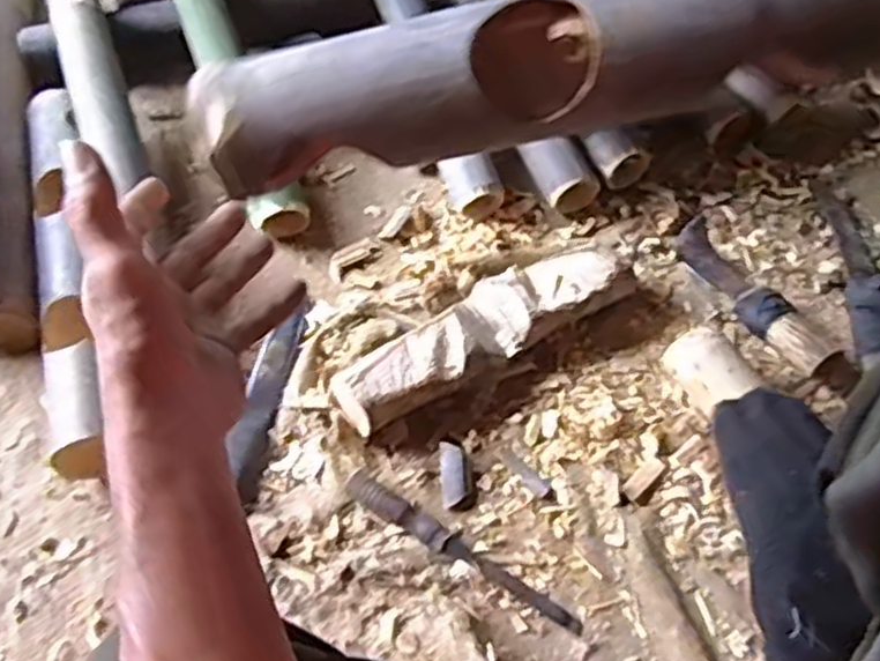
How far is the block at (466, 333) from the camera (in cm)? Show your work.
Opposite edges: (342, 415), (615, 252)
Actual span: about 33.0 cm
Span in pixels = sqrt((615 - 342)^2 + (415 - 252)^2) = 318 px
Focal length: about 830 px
Distance from the camera = focal length * actual span / span in pixels = 830 * 33.0 / 318 = 86.1 cm
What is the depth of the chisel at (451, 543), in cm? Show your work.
Opposite edges: (345, 481), (584, 628)
Actual span: about 25.4 cm
Span in pixels = sqrt((584 - 345)^2 + (628 - 481)^2) = 281 px
Distance from the camera = focal length * actual span / span in pixels = 830 * 25.4 / 281 = 75.0 cm
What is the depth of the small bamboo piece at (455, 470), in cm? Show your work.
Opposite edges: (451, 439), (459, 511)
Actual span: about 7.0 cm
Span in pixels = sqrt((459 - 451)^2 + (511 - 439)^2) = 72 px
Distance from the camera = focal length * actual span / span in pixels = 830 * 7.0 / 72 = 80.7 cm
